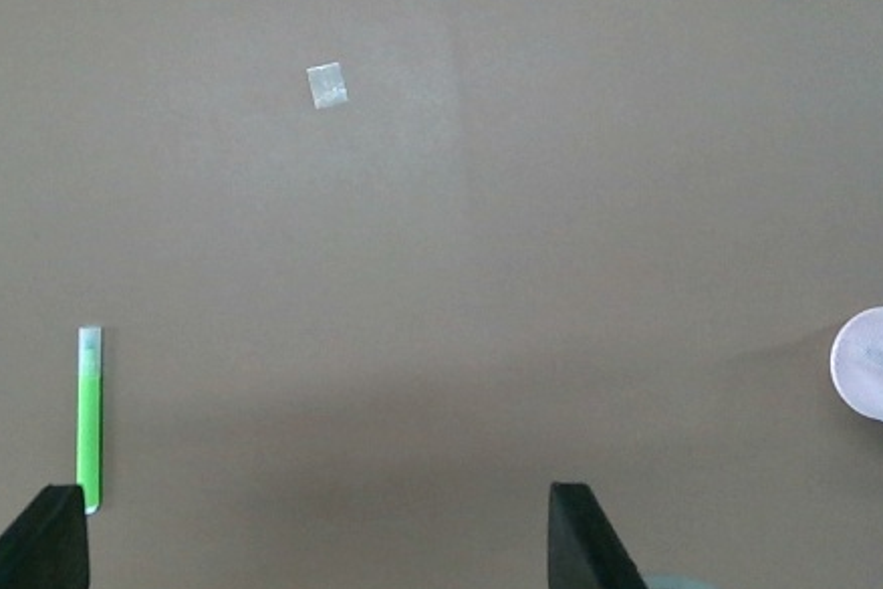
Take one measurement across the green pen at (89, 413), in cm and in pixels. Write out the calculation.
Real span: about 13.4 cm
Opposite edges: (89, 327), (89, 513)
Apparent span = 513 - 327 = 186 px
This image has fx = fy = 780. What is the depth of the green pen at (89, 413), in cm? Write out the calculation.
Distance from the camera = focal length * real span / apparent span = 780 * 13.4 / 186 = 56.2 cm
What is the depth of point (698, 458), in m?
0.563
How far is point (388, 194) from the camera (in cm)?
56.9
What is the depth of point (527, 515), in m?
0.562
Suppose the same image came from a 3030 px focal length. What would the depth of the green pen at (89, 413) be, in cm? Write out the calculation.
Distance from the camera = focal length * real span / apparent span = 3030 * 13.4 / 186 = 218.3 cm
